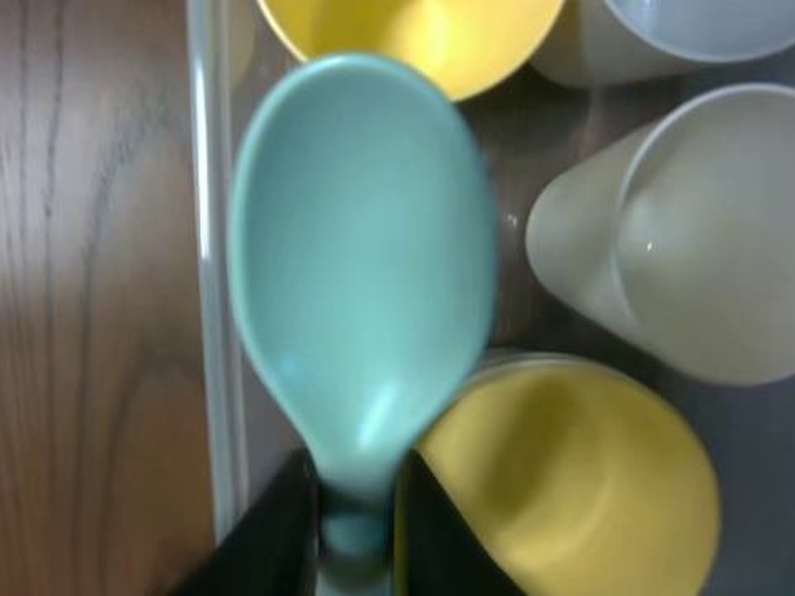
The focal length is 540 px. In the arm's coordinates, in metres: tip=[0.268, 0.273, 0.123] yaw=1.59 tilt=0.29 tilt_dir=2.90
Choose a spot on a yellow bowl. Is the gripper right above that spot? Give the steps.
Yellow bowl: pixel (567, 461)
Going straight down, the gripper lands at: (350, 493)
Gap right in the picture ~ 0.083 m
Gap up in the picture ~ -0.037 m, ignoring height (the point only appears above the landing spot because of the viewpoint)
Picture right, in the arm's axes = (cos(yaw), sin(yaw)) = (cos(1.59), sin(1.59)) = (-0.019, 1.000)
Picture up, in the arm's axes = (-sin(yaw), cos(yaw)) = (-1.000, -0.019)
Move = gap right * picture right + gap up * picture up = 0.083 * (-0.019, 1.000) + (-0.037) * (-1.000, -0.019) = (0.035, 0.084) m
Goal = tip + move = (0.268, 0.273) + (0.035, 0.084) = (0.303, 0.357) m
Distance to move = sqrt(0.035**2 + 0.084**2) = 0.091 m
Lined up (within 0.02 m)? 0.091 >= 0.02, so no
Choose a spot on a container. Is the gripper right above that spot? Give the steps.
Container: pixel (792, 432)
Going straight down, the gripper lands at: (350, 493)
Gap right in the picture ~ 0.214 m
Gap up in the picture ~ -0.049 m, ignoring height (the point only appears above the landing spot because of the viewpoint)
Picture right, in the arm's axes = (cos(yaw), sin(yaw)) = (cos(1.59), sin(1.59)) = (-0.019, 1.000)
Picture up, in the arm's axes = (-sin(yaw), cos(yaw)) = (-1.000, -0.019)
Move = gap right * picture right + gap up * picture up = 0.214 * (-0.019, 1.000) + (-0.049) * (-1.000, -0.019) = (0.045, 0.215) m
Goal = tip + move = (0.268, 0.273) + (0.045, 0.215) = (0.313, 0.488) m
Distance to move = sqrt(0.045**2 + 0.215**2) = 0.220 m
Lined up (within 0.02 m)? 0.220 >= 0.02, so no
